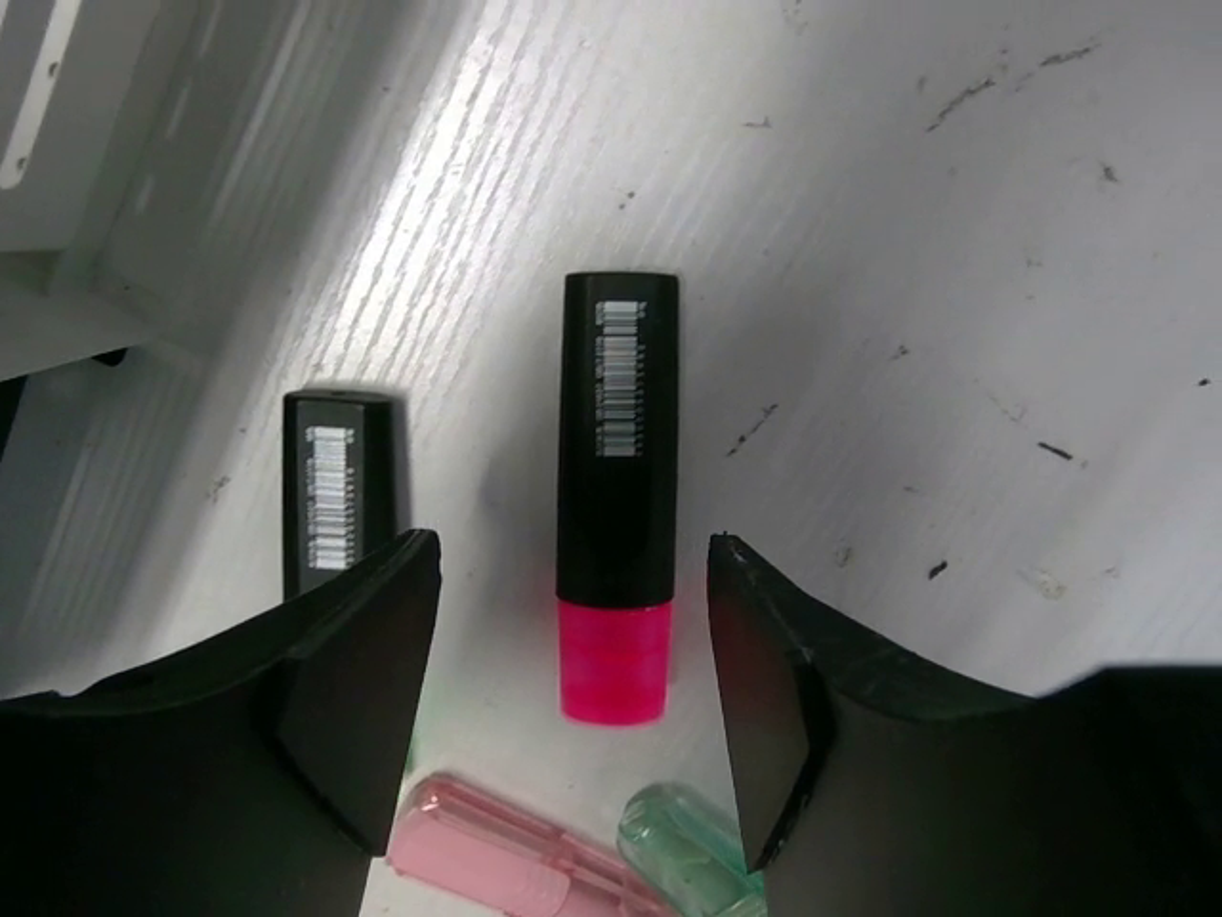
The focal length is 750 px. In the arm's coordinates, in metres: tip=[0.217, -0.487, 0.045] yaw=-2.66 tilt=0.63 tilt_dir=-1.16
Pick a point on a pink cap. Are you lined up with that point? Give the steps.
Pink cap: pixel (613, 648)
Where the gripper would land if lowered straight down: (569, 523)
Error right in the picture ≈ 0.010 m
Error up in the picture ≈ -0.030 m
Picture right, in the arm's axes = (cos(yaw), sin(yaw)) = (cos(-2.66), sin(-2.66)) = (-0.886, -0.463)
Picture up, in the arm's axes = (-sin(yaw), cos(yaw)) = (0.463, -0.886)
Move = error right × picture right + error up × picture up = 0.010 × (-0.886, -0.463) + (-0.030) × (0.463, -0.886) = (-0.023, 0.022) m
Target = tip + move = (0.217, -0.487) + (-0.023, 0.022) = (0.194, -0.465) m
Length of the move = √((-0.023)² + 0.022²) = 0.032 m
Lined up (within 0.02 m)? 0.032 ≥ 0.02, so no
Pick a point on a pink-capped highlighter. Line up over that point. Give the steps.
Pink-capped highlighter: pixel (464, 841)
Where the gripper would land if lowered straight down: (569, 523)
Error right in the picture ≈ -0.028 m
Error up in the picture ≈ -0.089 m
Picture right, in the arm's axes = (cos(yaw), sin(yaw)) = (cos(-2.66), sin(-2.66)) = (-0.886, -0.463)
Picture up, in the arm's axes = (-sin(yaw), cos(yaw)) = (0.463, -0.886)
Move = error right × picture right + error up × picture up = -0.028 × (-0.886, -0.463) + (-0.089) × (0.463, -0.886) = (-0.016, 0.092) m
Target = tip + move = (0.217, -0.487) + (-0.016, 0.092) = (0.201, -0.395) m
Length of the move = √((-0.016)² + 0.092²) = 0.093 m
Lined up before the move (within 0.02 m)? 0.093 ≥ 0.02, so no
